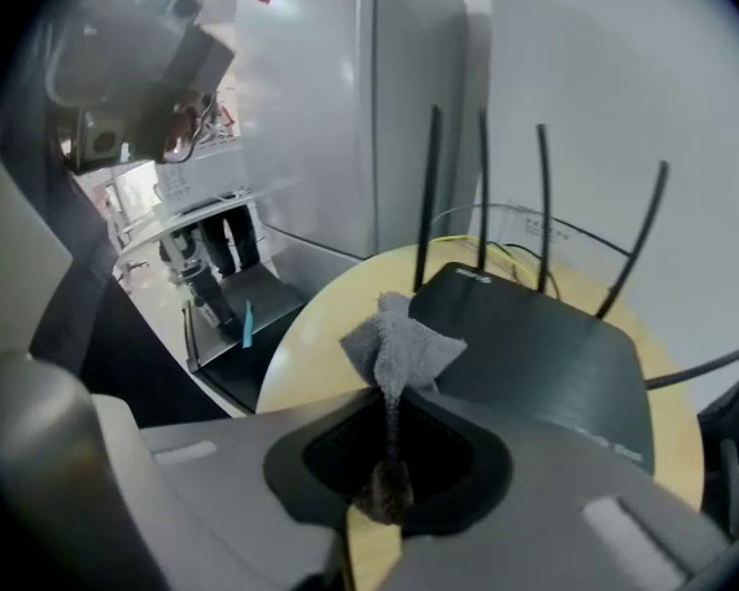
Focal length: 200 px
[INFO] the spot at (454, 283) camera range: 7.7in
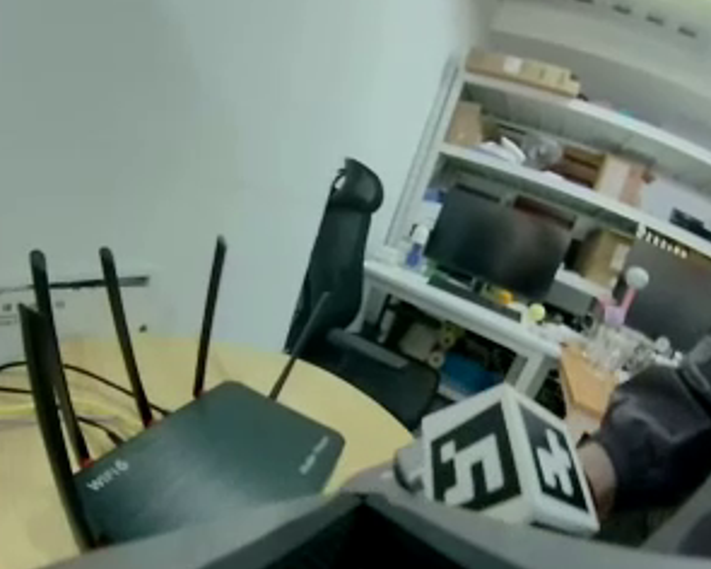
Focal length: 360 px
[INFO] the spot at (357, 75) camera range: 35.1in
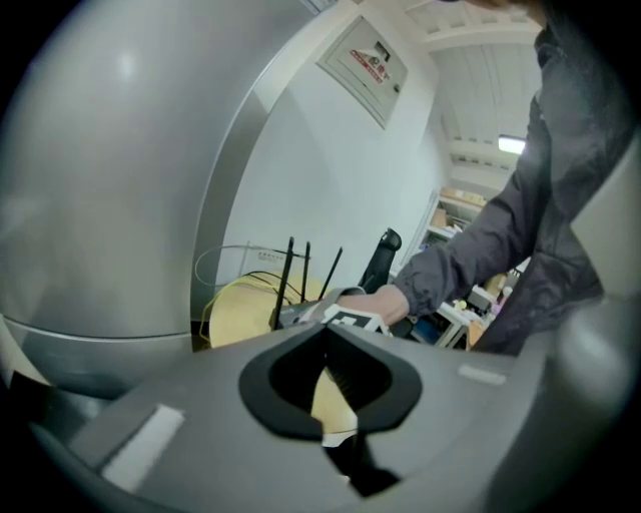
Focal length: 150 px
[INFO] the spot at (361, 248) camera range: 36.9in
